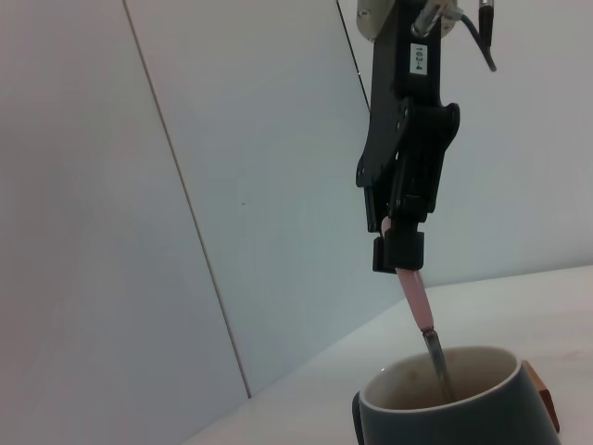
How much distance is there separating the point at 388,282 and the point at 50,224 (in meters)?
0.53

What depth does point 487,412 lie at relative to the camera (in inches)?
9.40

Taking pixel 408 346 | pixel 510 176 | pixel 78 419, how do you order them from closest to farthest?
1. pixel 78 419
2. pixel 408 346
3. pixel 510 176

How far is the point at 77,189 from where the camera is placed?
1.826ft

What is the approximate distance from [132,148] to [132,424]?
0.28 m

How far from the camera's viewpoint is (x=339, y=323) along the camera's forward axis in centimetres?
78.6

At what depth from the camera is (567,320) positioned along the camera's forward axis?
57.2cm

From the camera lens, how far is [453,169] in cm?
86.1

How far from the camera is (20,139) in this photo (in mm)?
530

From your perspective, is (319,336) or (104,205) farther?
(319,336)

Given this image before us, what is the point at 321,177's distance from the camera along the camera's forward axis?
2.694 ft

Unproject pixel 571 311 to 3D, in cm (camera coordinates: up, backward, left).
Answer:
(-9.1, -59.4, -29.2)

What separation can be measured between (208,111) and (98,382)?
339 mm

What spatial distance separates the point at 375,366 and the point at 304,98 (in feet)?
1.34

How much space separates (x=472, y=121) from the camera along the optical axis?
82.6 cm

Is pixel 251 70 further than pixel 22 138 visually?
Yes

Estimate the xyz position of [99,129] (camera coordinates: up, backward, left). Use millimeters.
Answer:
(99, -587, 197)

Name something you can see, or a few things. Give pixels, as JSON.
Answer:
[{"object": "pink handle", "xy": [413, 300]}]
